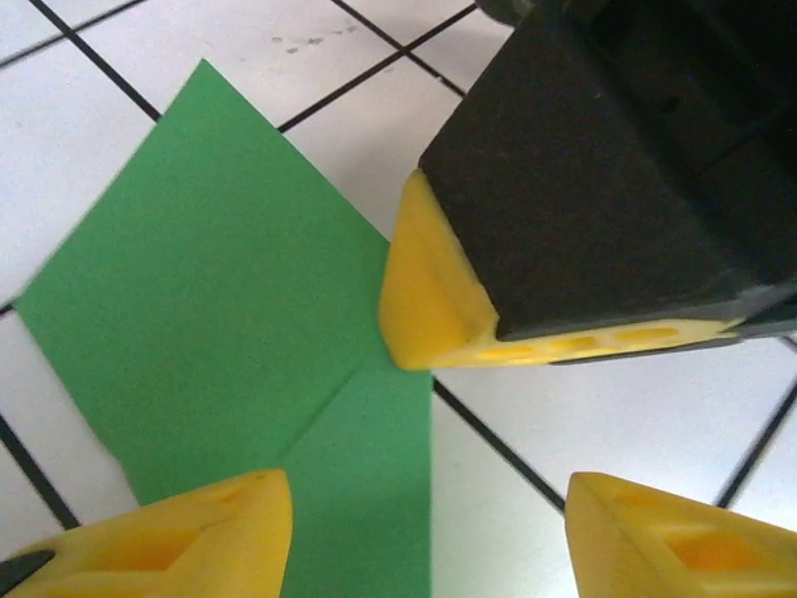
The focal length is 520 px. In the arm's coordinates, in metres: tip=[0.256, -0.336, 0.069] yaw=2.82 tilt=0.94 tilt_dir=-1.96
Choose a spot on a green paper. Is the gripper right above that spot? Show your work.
Green paper: pixel (201, 317)
Where the gripper would land: (404, 525)
Gap right in the picture ≈ -0.067 m
Gap up in the picture ≈ 0.061 m
Picture right, in the arm's axes = (cos(yaw), sin(yaw)) = (cos(2.82), sin(2.82)) = (-0.949, 0.316)
Picture up, in the arm's axes = (-sin(yaw), cos(yaw)) = (-0.316, -0.949)
Move = gap right × picture right + gap up × picture up = -0.067 × (-0.949, 0.316) + 0.061 × (-0.316, -0.949) = (0.044, -0.079) m
New position = tip + move = (0.256, -0.336) + (0.044, -0.079) = (0.300, -0.415) m
Distance to move = √(0.044² + (-0.079)²) = 0.090 m
Lined up (within 0.02 m)? 0.090 ≥ 0.02, so no
